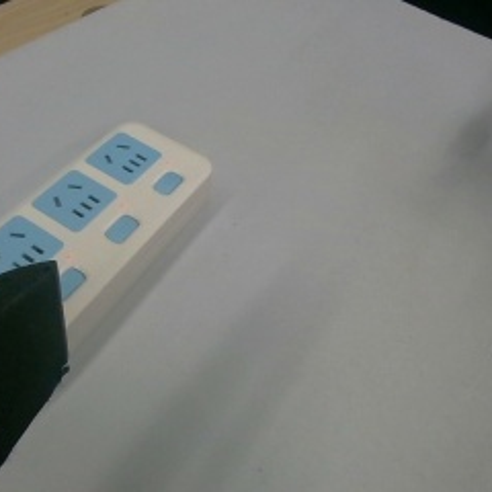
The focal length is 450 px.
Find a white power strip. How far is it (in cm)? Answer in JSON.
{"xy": [103, 218], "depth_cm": 24.2}
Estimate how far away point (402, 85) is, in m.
0.406
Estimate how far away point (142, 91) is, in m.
0.352
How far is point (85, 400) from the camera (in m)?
0.214
